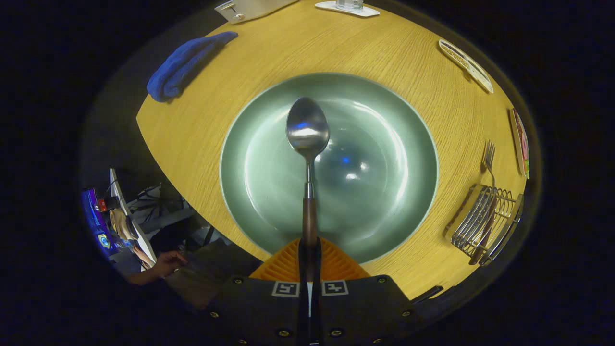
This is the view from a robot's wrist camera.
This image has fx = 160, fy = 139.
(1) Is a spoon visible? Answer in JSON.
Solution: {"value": true}
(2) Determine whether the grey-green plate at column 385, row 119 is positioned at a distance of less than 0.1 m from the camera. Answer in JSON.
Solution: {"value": false}
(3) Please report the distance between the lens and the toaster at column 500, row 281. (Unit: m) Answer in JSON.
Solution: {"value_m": null}
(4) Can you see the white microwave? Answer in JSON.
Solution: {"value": false}
